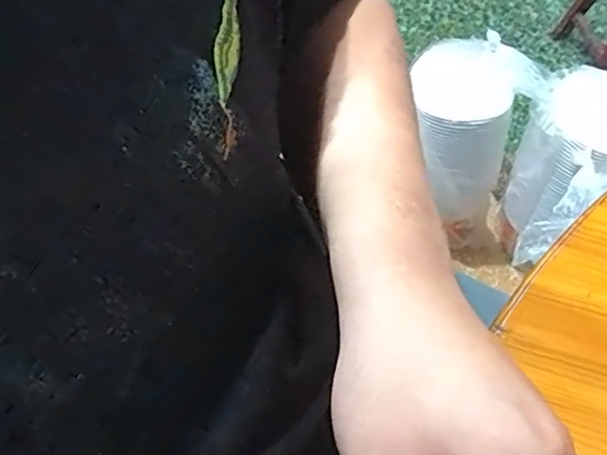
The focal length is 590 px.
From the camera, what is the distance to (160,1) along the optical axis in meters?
0.21

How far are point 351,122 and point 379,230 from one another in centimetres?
7.6

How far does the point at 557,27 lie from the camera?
1.48 meters

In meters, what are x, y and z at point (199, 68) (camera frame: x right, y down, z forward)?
(-0.038, -0.059, 0.221)

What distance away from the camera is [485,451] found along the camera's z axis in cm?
19.9

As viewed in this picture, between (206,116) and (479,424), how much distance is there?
151mm

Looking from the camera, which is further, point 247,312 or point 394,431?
point 247,312

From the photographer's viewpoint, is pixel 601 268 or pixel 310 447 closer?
pixel 310 447

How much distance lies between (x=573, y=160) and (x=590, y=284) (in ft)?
1.71

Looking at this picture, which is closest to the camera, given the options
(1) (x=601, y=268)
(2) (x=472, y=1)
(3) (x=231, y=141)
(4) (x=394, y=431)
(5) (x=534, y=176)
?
(4) (x=394, y=431)

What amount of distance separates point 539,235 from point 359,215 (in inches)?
23.07

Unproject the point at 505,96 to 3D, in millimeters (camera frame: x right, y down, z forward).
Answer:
(290, -189, 807)

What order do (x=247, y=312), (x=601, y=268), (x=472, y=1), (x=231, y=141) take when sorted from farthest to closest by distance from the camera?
(x=472, y=1), (x=601, y=268), (x=247, y=312), (x=231, y=141)

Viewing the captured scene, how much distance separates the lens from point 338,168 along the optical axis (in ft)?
0.97

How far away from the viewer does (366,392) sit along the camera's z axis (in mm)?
223

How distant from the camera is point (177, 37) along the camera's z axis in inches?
8.43

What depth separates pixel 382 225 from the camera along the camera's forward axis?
0.866ft

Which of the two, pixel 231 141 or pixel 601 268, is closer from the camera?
pixel 231 141

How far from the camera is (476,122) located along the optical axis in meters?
0.85

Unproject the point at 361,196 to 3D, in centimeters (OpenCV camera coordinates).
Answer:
(2.8, -1.5, 27.6)

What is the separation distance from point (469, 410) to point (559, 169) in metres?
0.77

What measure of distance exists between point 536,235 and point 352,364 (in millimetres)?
621

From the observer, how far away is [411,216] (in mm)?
268
